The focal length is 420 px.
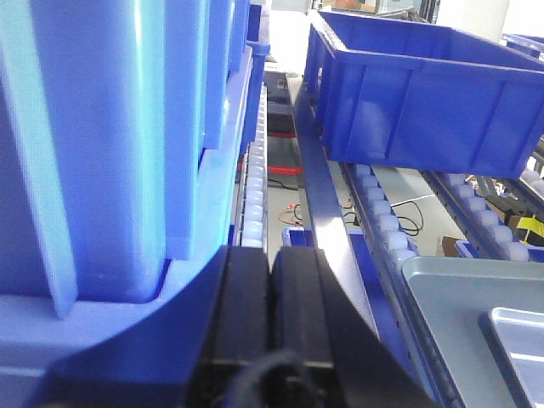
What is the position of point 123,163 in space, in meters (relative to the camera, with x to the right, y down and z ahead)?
(-0.047, -0.007, 0.145)

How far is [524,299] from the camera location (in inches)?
15.90

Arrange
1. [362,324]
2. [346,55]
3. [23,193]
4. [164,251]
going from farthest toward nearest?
[346,55] > [164,251] > [23,193] > [362,324]

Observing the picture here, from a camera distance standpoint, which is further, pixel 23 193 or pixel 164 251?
pixel 164 251

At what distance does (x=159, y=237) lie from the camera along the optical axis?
0.176 meters

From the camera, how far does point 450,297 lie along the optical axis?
0.405 metres

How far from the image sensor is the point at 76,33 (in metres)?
0.125

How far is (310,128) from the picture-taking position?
794mm

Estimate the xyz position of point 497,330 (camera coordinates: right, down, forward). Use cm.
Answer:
(20.7, 12.8, 36.2)

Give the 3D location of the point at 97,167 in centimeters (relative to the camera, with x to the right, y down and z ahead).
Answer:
(-5.6, -0.5, 14.6)

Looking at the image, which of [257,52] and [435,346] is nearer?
[435,346]

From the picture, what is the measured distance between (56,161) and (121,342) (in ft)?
0.315

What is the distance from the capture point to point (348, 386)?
0.063 m

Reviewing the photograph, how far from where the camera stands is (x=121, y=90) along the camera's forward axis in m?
0.134

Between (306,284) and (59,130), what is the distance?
99 millimetres

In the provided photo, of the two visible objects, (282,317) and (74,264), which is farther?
(74,264)

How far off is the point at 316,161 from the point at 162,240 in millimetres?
517

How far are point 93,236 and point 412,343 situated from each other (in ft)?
1.052

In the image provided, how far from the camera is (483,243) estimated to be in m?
0.566

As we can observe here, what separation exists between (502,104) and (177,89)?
0.593 meters

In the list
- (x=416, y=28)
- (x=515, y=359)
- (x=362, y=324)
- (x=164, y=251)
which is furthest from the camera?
(x=416, y=28)

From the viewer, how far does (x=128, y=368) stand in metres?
0.061

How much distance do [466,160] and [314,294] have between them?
658 millimetres
